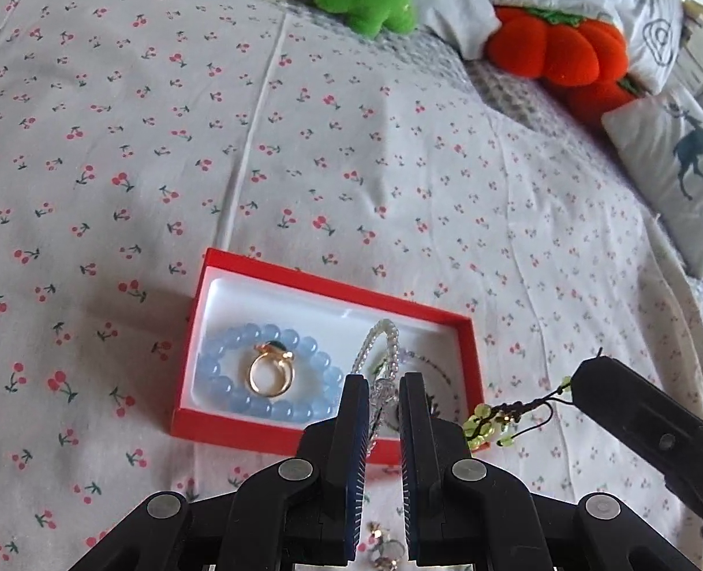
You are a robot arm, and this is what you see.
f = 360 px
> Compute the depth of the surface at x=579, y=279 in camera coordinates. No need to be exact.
475 millimetres
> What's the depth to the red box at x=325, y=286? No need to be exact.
254 millimetres
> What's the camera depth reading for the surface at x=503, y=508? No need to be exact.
63 millimetres
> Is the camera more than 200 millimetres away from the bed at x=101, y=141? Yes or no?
Yes
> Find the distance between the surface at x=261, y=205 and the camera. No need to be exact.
317 millimetres
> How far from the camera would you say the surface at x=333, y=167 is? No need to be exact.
377 millimetres
